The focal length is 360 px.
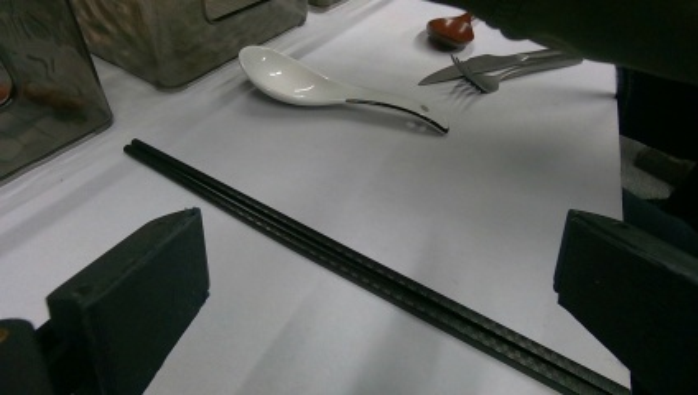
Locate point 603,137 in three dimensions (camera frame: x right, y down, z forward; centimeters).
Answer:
(18.9, -4.5, 26.3)

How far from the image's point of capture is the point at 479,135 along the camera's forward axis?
237 millimetres

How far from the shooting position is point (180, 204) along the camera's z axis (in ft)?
0.53

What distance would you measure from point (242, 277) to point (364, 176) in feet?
0.27

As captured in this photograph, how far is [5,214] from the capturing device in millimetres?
145

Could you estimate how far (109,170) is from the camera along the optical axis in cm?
16.8

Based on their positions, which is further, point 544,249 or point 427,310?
point 544,249

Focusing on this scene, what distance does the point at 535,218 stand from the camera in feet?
0.64

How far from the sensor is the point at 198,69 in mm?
218

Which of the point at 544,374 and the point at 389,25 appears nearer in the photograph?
the point at 544,374

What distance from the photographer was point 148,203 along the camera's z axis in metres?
0.16

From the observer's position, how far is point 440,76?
0.914ft

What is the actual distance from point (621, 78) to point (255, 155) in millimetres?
354

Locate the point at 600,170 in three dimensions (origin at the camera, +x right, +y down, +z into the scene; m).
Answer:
(0.167, -0.018, 0.236)

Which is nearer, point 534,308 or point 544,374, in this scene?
point 544,374

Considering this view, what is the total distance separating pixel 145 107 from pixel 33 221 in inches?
3.26

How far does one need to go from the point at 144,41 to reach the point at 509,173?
0.725 ft

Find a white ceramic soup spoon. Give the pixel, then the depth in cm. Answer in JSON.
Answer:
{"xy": [318, 84], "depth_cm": 22.4}
